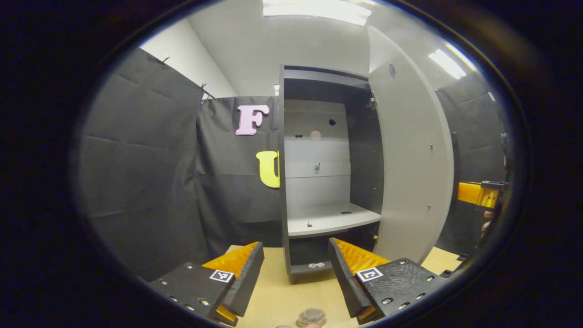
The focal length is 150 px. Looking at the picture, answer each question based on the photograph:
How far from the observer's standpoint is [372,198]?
0.490 m

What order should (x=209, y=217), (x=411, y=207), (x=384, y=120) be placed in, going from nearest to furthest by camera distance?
(x=411, y=207) → (x=384, y=120) → (x=209, y=217)

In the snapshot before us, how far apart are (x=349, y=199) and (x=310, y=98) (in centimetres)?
59.6

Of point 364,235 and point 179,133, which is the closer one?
point 364,235

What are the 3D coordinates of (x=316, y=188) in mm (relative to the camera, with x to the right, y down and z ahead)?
(120, 118, 660)

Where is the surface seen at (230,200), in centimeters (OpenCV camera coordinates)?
(-40.7, 26.0, 90.2)

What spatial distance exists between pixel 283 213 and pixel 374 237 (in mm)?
373

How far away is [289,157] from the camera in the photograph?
0.646 metres

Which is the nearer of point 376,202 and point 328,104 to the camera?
point 376,202

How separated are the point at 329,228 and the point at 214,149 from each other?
0.929m

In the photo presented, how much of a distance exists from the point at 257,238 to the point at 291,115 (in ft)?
3.026

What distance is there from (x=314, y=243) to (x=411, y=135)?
0.615m

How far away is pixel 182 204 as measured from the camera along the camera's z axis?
0.715m

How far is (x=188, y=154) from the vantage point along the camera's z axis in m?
0.852

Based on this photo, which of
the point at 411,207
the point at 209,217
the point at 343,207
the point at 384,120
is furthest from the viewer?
the point at 209,217

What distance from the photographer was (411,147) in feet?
0.984

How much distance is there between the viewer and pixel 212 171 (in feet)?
2.977

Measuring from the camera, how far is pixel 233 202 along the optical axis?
903 millimetres

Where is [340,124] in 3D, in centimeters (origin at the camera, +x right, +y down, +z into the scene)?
(25.0, -23.7, 67.3)

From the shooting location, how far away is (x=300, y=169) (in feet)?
2.135

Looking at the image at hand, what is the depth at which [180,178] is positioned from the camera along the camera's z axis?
2.443 ft

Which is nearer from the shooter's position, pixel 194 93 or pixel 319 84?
pixel 319 84

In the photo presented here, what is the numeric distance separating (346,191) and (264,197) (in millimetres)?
530
